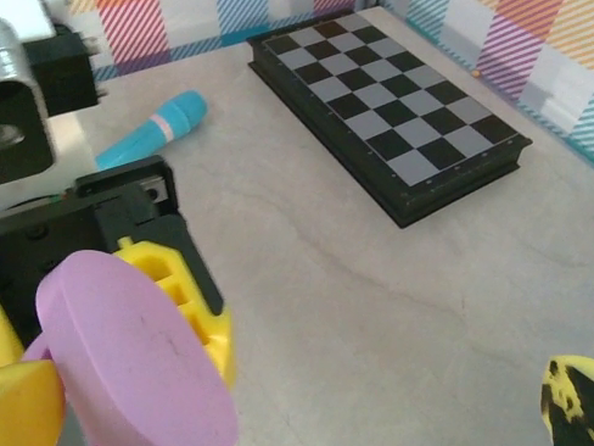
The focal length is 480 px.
Question: How big is the depth gap between the point at (268, 419) and the point at (32, 406)? I need it in cm. Roughly is fine.
Answer: 30cm

Question: How far from the camera would you say the point at (487, 336) is? I need it in cm. Roughly is fine.
Answer: 43cm

Question: camera to the point at (553, 282) distance pls
I need it in cm. Roughly is fine.
Answer: 46cm

Question: Distance of the point at (553, 282) relative to the point at (181, 300)? I need it in cm. Roughly is fine.
Answer: 43cm

